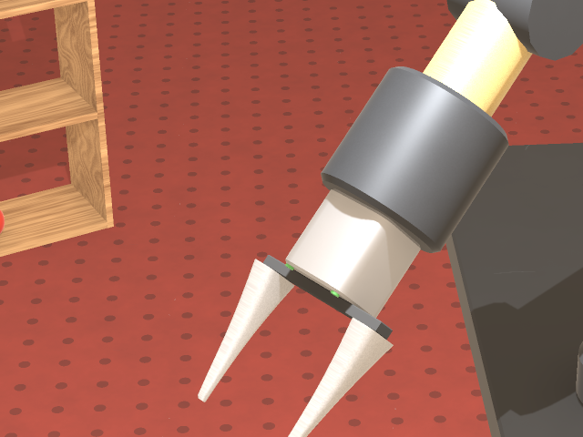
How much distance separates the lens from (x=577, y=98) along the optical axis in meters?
3.070

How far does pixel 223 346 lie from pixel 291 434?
6.9cm

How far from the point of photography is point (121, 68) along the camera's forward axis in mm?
3241

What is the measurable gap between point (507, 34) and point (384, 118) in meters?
0.078

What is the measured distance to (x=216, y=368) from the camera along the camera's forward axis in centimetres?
86.7

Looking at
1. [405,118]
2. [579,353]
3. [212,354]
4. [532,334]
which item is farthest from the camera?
[212,354]

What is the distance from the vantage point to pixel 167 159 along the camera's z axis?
9.485 ft

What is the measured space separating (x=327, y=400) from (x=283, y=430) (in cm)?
138.2

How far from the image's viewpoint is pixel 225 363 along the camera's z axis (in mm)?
867

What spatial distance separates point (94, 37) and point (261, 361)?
57.3 centimetres

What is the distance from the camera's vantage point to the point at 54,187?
9.224ft

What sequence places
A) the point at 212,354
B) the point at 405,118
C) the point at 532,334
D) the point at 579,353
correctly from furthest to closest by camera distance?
the point at 212,354 > the point at 532,334 > the point at 579,353 > the point at 405,118

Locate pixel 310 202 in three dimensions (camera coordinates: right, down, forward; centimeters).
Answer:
(3.1, -2.6, 274.2)

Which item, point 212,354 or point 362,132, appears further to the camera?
point 212,354

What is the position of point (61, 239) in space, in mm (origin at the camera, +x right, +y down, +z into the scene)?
(-365, 34, 2650)

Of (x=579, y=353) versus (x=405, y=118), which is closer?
(x=405, y=118)

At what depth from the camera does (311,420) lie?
2.700 feet

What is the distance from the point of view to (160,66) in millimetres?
3244

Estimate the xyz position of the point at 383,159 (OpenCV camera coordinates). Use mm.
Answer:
(45, -29, 826)

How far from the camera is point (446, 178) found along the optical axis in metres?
0.828

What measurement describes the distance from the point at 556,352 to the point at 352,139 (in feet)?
1.111

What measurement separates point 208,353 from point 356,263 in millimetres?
1543
